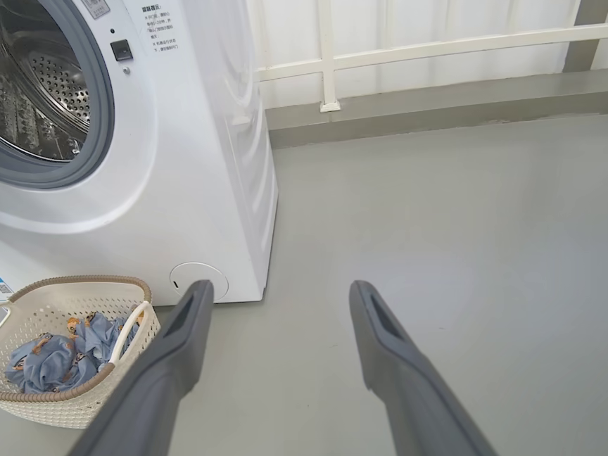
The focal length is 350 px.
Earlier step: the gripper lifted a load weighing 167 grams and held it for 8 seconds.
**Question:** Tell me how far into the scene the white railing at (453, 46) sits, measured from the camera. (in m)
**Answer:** 1.155 m

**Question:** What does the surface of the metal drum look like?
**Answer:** The metal drum is dotted with many small round holes.

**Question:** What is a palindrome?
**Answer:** A palindrome is a word or phrase that reads the same forwards and backwards, such as "level".

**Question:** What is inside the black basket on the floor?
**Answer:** The basket is cream, and it holds blue-gray cloth.

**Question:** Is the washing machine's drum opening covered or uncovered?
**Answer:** Uncovered; the drum is exposed.

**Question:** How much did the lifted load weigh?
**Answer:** 167 grams

